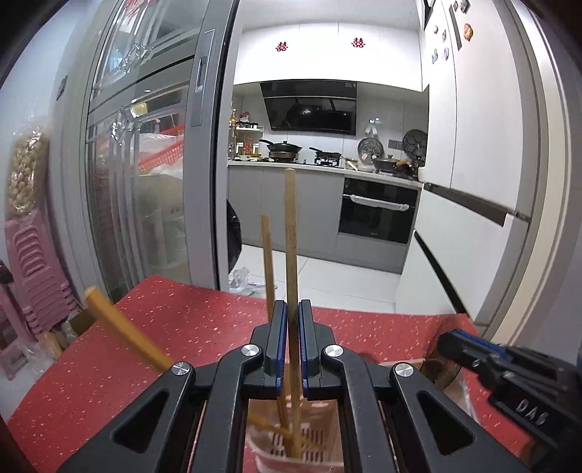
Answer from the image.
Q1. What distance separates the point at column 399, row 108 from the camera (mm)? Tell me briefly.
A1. Estimated at 1657 mm.

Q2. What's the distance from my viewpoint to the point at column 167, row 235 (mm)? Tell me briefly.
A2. Looks like 589 mm.

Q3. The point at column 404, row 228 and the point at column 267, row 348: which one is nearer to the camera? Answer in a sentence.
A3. The closer one is the point at column 267, row 348.

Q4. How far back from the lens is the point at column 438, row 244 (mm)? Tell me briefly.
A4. About 747 mm from the camera.

